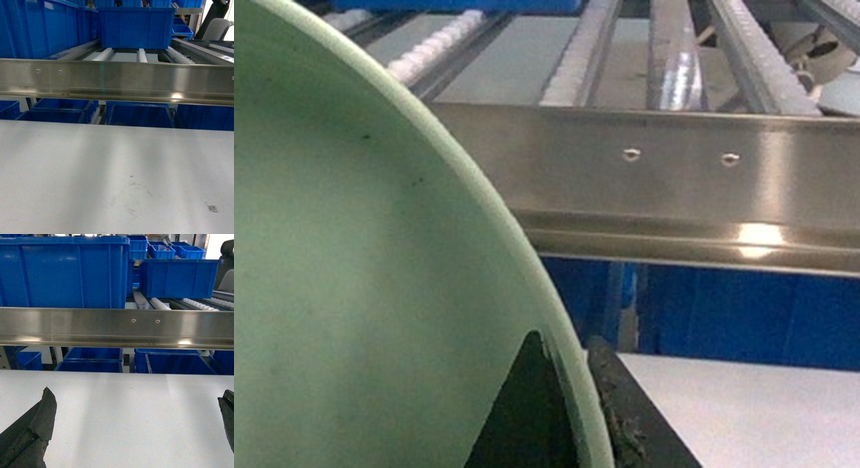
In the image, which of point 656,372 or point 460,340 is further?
point 656,372

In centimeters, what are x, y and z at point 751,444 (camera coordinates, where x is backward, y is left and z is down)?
(-51.3, -12.6, 13.1)

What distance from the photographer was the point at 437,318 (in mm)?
102

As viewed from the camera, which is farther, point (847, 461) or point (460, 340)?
point (847, 461)

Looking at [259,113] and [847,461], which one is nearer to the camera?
[259,113]

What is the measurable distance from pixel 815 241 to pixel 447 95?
37.5 cm

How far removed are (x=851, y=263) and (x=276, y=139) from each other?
458 mm

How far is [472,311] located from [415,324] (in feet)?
0.034

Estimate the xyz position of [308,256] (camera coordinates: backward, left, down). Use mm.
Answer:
(-113, 34, 3)

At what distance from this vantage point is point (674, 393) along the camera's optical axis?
550 mm

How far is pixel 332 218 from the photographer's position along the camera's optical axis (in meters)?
0.110

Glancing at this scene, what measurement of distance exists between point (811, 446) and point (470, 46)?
551 mm

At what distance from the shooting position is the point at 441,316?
0.102 metres

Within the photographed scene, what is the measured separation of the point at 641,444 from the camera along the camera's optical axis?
7.8 centimetres

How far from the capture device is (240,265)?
0.116 metres

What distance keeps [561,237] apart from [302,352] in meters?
0.408

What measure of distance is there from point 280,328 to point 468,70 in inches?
29.34

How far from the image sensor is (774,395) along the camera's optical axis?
21.68 inches

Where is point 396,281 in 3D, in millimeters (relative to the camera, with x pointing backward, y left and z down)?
(-105, 20, 6)

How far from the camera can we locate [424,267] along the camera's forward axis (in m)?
0.102

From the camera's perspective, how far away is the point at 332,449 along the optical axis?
4.66 inches
